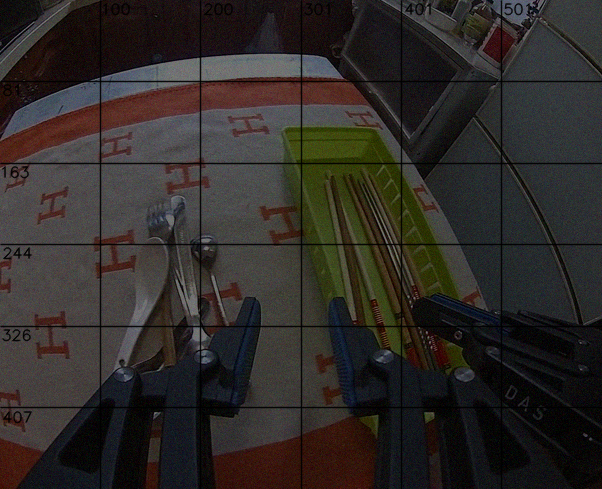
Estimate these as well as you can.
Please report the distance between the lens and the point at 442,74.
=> 55.3 centimetres
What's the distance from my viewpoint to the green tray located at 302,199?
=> 24.0 centimetres
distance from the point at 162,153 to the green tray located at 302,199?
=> 17.7 centimetres
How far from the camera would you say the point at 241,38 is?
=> 80.7 centimetres
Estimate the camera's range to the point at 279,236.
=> 26.1 centimetres
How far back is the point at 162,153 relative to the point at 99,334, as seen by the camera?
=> 9.4 centimetres
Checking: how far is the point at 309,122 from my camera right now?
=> 34.5 centimetres
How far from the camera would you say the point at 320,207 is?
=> 28.2 centimetres
